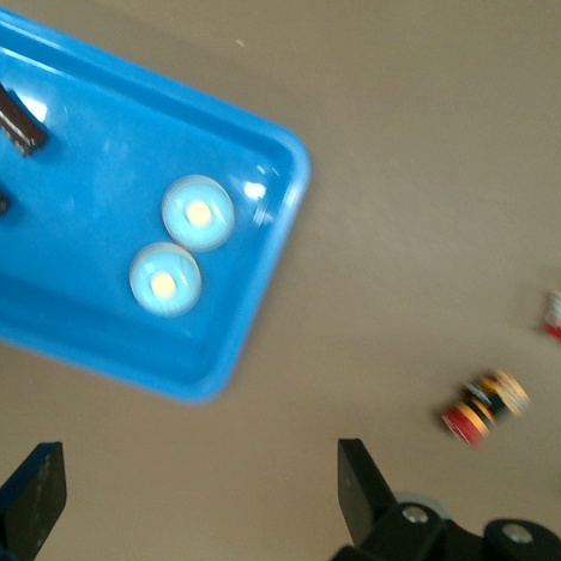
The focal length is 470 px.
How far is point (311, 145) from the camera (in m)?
0.437
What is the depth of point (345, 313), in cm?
46.5
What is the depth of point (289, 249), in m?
0.451
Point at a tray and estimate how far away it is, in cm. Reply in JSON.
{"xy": [35, 278], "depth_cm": 43.6}
